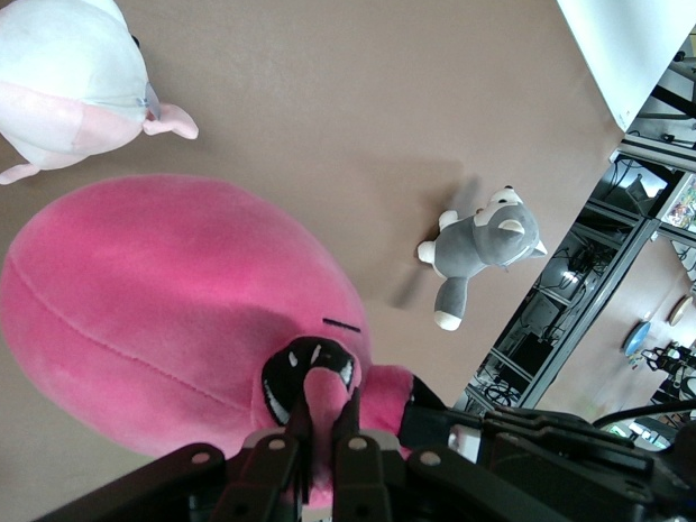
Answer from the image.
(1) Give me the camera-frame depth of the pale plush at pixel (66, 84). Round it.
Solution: Approx. 26 cm.
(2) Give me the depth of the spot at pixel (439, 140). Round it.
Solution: Approx. 70 cm.
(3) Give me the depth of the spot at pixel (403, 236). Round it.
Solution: Approx. 75 cm.
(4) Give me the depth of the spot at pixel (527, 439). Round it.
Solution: Approx. 21 cm.
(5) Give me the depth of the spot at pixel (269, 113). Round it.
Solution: Approx. 52 cm.
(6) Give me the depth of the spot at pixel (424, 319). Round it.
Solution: Approx. 91 cm.
